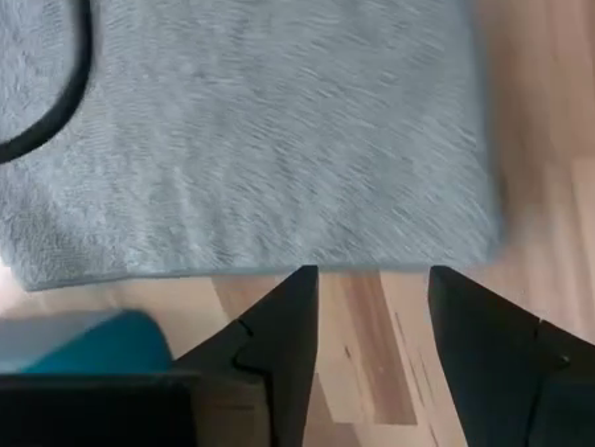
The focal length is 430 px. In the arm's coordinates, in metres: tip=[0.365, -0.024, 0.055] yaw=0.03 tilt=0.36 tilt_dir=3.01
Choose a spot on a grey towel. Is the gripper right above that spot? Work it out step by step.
Grey towel: at (269, 148)
Spot straight below the gripper: (428, 213)
Offset right in the image ~ -0.069 m
Offset up in the image ~ 0.024 m
Image right, in the arm's axes = (cos(yaw), sin(yaw)) = (cos(0.03), sin(0.03)) = (1.000, 0.030)
Image up, in the arm's axes = (-sin(yaw), cos(yaw)) = (-0.030, 1.000)
Move = offset right * image right + offset up * image up = -0.069 * (1.000, 0.030) + 0.024 * (-0.030, 1.000) = (-0.070, 0.022) m
New position = tip + move = (0.365, -0.024) + (-0.070, 0.022) = (0.295, -0.002) m
Distance to move = sqrt((-0.070)**2 + 0.022**2) = 0.073 m
Lined up (within 0.02 m)? 0.073 >= 0.02, so no
